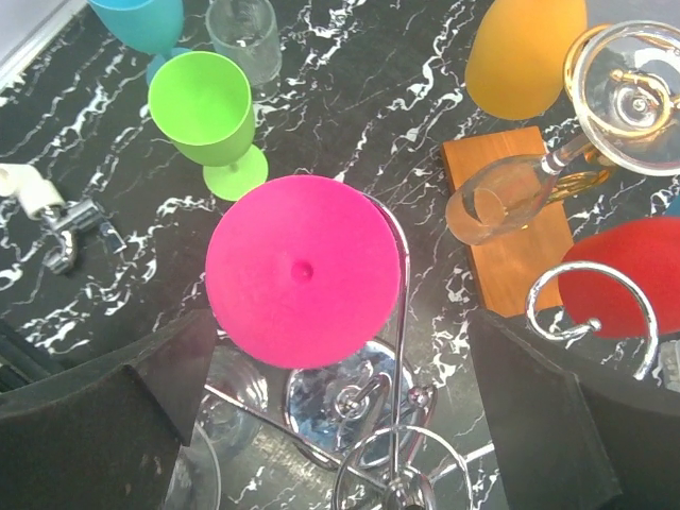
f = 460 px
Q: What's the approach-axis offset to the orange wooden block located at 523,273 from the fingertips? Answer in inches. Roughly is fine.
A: 9 inches.
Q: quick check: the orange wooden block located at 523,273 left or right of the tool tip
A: Right.
